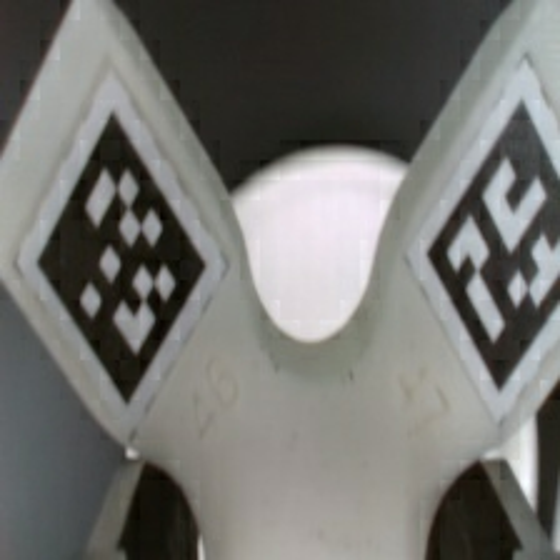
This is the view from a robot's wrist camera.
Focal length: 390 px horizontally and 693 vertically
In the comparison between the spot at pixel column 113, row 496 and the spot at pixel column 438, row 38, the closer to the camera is the spot at pixel column 113, row 496.
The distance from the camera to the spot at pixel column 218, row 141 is 181 mm.
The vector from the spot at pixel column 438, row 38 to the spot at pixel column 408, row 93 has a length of 18 mm.
